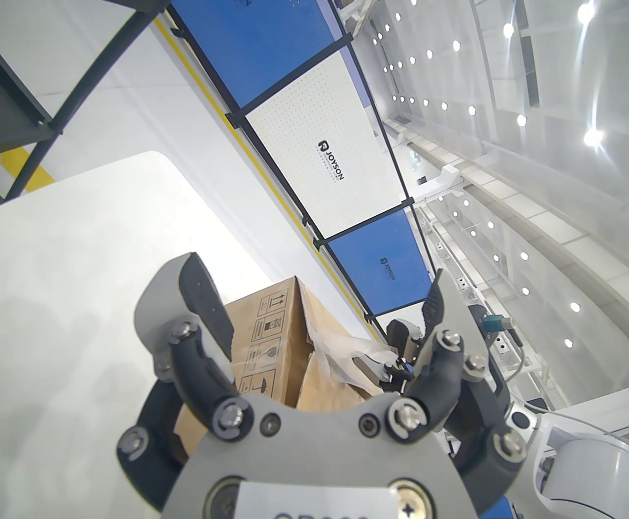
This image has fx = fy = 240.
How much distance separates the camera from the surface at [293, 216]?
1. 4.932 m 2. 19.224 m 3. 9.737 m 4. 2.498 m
4.
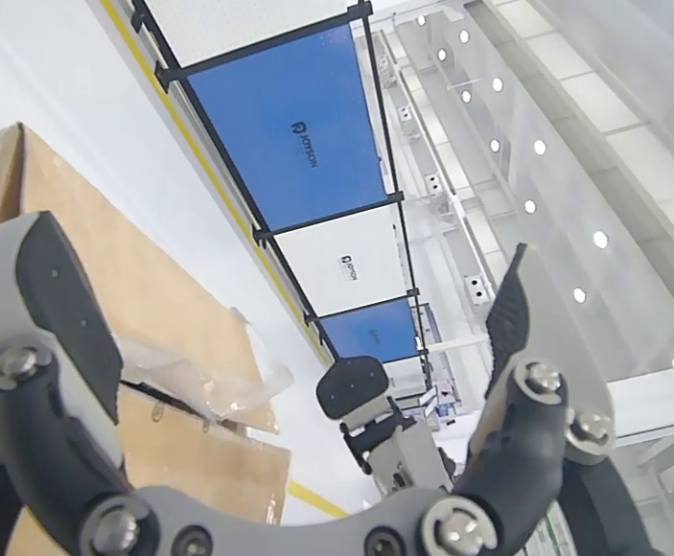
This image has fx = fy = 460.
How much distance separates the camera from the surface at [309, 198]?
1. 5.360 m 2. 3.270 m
2.
